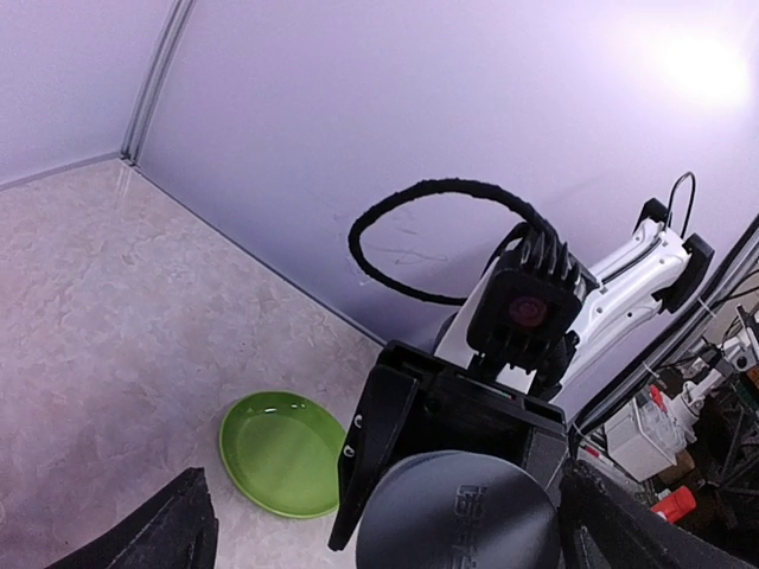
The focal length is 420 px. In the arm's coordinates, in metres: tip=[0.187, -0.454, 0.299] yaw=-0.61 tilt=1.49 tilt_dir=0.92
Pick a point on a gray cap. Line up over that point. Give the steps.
Gray cap: pixel (457, 516)
Where the gripper would land: (386, 492)
Offset right in the picture: about 0.012 m
Offset up in the picture: about -0.010 m
Picture right, in the arm's axes = (cos(yaw), sin(yaw)) = (cos(-0.61), sin(-0.61)) = (0.820, -0.573)
Picture up, in the arm's axes = (-sin(yaw), cos(yaw)) = (0.573, 0.820)
Move = offset right * picture right + offset up * picture up = 0.012 * (0.820, -0.573) + (-0.010) * (0.573, 0.820) = (0.004, -0.015) m
Goal = tip + move = (0.187, -0.454) + (0.004, -0.015) = (0.191, -0.469) m
Distance to move = sqrt(0.004^2 + (-0.015)^2) = 0.016 m
Already lined up (within 0.02 m)? 0.016 < 0.02, so yes
